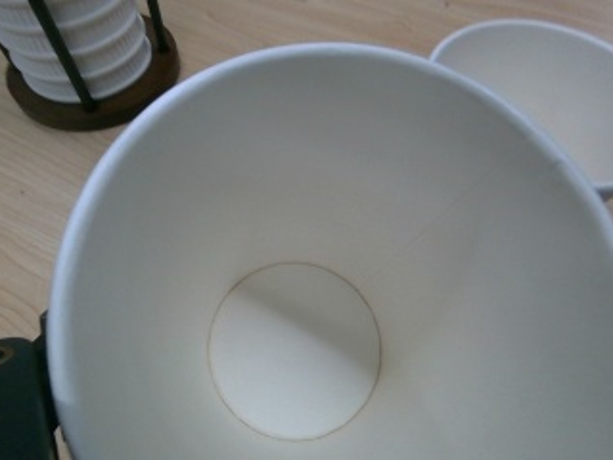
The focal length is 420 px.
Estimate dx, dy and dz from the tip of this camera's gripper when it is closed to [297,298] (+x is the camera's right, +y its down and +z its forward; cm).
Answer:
(-0.5, 1.4, 1.0)

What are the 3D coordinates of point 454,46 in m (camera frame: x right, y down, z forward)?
(0.054, -0.067, 0.154)

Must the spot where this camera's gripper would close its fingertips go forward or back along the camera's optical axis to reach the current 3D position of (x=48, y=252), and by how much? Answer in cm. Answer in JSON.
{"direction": "forward", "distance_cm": 8.8}

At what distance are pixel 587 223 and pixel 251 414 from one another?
8.6 centimetres

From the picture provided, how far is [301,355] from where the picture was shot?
0.380 ft

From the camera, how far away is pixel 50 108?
235 mm

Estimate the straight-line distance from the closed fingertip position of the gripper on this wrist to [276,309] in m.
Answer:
0.022

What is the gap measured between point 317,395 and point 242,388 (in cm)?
2.0

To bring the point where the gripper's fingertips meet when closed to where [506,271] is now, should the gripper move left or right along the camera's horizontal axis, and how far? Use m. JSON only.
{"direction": "right", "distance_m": 0.033}

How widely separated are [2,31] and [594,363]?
0.270 metres

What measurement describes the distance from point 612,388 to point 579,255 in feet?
0.063

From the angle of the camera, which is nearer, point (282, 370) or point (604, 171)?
point (282, 370)

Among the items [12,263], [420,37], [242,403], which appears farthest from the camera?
[420,37]

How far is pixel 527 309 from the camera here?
2.92 inches

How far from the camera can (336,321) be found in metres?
0.120

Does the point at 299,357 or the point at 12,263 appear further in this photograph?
the point at 12,263

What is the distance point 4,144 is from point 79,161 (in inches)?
1.94

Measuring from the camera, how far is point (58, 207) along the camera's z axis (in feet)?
0.701

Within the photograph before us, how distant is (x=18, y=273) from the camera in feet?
0.635

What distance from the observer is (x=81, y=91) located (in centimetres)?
22.0

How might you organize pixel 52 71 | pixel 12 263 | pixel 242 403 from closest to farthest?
pixel 242 403, pixel 12 263, pixel 52 71

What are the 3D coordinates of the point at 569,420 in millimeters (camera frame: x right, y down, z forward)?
(40, 29, 65)

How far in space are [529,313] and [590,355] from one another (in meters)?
0.011

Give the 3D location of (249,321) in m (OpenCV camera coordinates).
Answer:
(-0.016, 0.026, 0.119)

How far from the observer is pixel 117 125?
244 mm

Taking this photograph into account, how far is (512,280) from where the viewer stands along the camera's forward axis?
0.076 m

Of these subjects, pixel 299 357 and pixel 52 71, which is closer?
pixel 299 357
